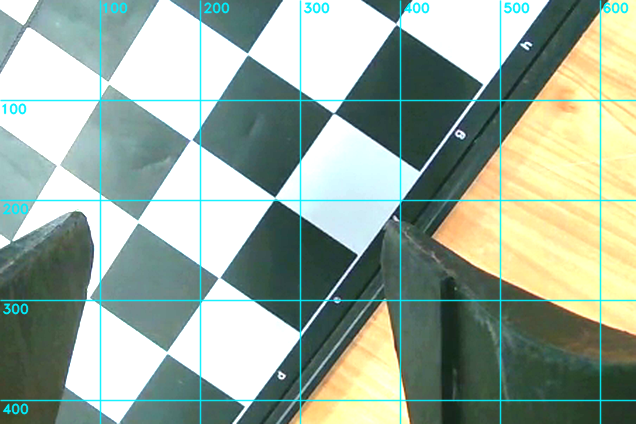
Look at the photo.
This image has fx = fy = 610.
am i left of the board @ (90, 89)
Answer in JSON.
{"answer": false}
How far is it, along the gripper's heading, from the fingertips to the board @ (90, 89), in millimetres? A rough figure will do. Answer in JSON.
{"answer_mm": 73}
